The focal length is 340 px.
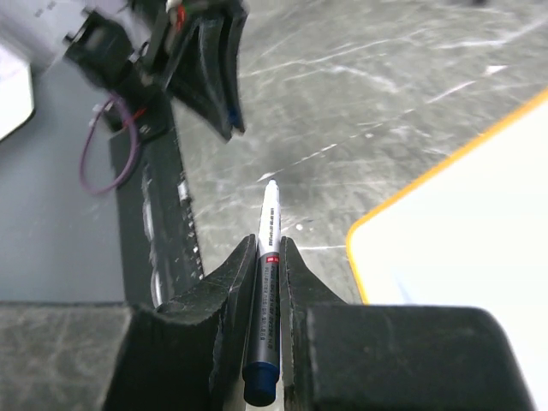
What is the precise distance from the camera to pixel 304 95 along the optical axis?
0.47 meters

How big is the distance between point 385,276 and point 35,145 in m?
0.69

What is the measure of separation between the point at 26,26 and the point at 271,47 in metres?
0.55

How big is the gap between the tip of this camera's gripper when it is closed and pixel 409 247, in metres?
0.18

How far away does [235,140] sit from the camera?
0.48 m

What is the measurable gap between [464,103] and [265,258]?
366 mm

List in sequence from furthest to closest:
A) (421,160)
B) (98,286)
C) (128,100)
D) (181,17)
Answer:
(128,100)
(98,286)
(421,160)
(181,17)

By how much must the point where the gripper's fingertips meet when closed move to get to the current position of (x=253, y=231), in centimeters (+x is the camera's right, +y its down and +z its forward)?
(-2.8, 1.6, 27.1)

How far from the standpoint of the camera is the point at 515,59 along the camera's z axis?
1.272 feet

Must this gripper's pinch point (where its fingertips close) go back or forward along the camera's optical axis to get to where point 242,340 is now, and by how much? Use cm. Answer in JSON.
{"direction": "back", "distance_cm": 5.1}

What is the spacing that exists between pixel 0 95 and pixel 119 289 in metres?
0.62

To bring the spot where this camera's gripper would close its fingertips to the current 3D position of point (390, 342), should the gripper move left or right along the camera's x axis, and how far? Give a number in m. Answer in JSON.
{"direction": "right", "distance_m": 0.016}

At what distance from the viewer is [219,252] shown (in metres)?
0.43

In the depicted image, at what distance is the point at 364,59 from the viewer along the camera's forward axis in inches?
18.15

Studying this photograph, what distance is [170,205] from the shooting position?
478 mm

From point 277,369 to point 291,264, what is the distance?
1.27 inches

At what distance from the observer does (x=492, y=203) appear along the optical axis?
240 millimetres

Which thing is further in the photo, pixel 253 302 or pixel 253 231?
pixel 253 231

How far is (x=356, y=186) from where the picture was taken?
39.6cm

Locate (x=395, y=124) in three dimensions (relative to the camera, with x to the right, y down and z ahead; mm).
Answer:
(140, -97, 409)

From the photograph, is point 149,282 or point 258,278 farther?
point 149,282

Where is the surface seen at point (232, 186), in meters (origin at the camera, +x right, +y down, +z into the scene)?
(-0.065, -0.024, 0.457)

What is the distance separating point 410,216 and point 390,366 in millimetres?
282

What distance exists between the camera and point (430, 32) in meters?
0.44

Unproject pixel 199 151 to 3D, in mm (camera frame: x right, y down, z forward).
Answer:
(-120, -79, 502)

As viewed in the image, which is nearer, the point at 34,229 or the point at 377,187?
the point at 377,187

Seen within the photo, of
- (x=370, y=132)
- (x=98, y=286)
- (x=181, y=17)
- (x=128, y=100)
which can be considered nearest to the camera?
(x=181, y=17)
